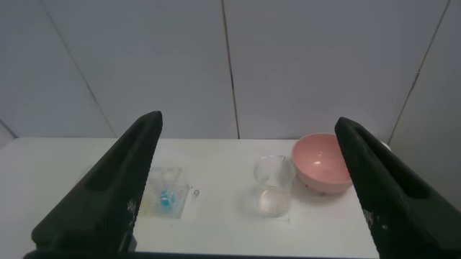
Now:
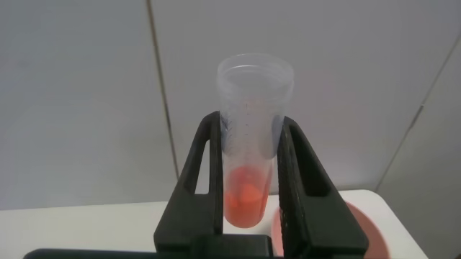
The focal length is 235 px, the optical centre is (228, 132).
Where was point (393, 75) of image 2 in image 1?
[390, 47]
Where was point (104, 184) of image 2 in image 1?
[191, 123]
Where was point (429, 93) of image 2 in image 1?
[425, 60]
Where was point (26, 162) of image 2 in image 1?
[150, 107]
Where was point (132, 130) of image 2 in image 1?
[209, 88]
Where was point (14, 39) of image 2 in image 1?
[153, 37]
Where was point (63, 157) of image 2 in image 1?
[170, 104]
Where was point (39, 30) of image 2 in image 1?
[165, 31]
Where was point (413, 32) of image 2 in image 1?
[402, 15]
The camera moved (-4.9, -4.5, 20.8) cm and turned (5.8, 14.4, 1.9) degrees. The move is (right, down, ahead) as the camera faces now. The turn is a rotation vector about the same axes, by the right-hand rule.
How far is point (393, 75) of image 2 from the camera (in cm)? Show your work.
Match in image 1: (390, 47)
Lens distortion: small
Corrected for the turn = (390, 47) rotated by (-5.8, -14.4, -1.9) degrees = (309, 78)
Disparity in x = 309 - 393 = -84 px
Pixels from centre = 309 - 228 = 81 px
Depth = (focal length · move right - pixels from centre · move ahead) / disparity = (235 · (-4.9) - 81 · 20.8) / (-84) = (-1151.5 - 1684.8) / (-84) = -2836.3 / (-84) = 33.8 cm
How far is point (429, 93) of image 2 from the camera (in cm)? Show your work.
Match in image 1: (425, 60)
Lens distortion: small
Corrected for the turn = (425, 60) rotated by (-5.8, -14.4, -1.9) degrees = (336, 90)
Disparity in x = 336 - 429 = -93 px
Pixels from centre = 336 - 228 = 108 px
Depth = (focal length · move right - pixels from centre · move ahead) / disparity = (235 · (-4.9) - 108 · 20.8) / (-93) = (-1151.5 - 2246.4) / (-93) = -3397.9 / (-93) = 36.5 cm
